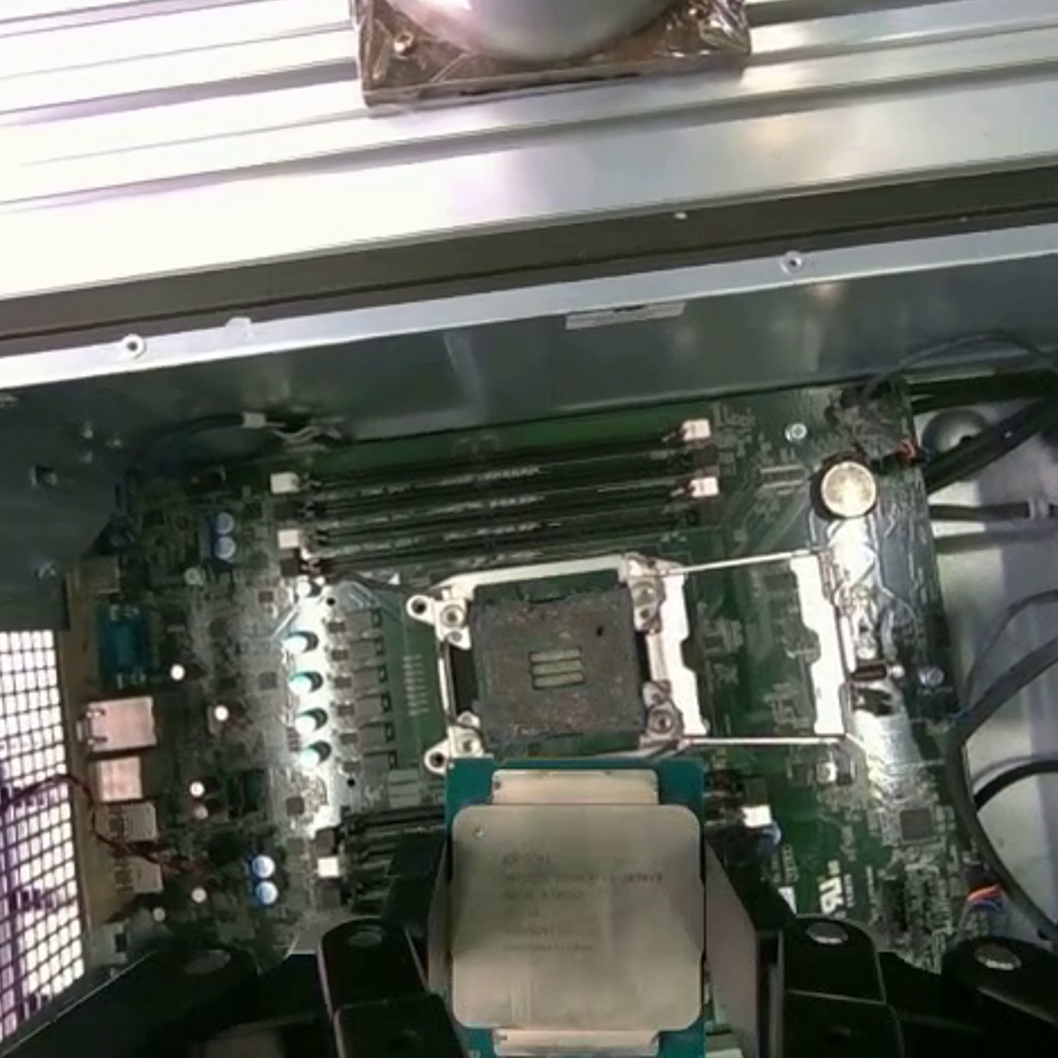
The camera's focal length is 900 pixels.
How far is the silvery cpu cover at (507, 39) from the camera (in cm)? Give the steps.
Actual size ≈ 15.7 cm
Opposite edges: (359, 39), (750, 39)
Apparent size = 750 - 359 = 391 px
Depth = focal length · actual size / apparent size = 900 · 15.7 / 391 = 36.1 cm
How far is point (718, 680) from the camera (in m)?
0.33
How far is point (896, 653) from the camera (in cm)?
32.4
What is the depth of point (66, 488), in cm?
26.1
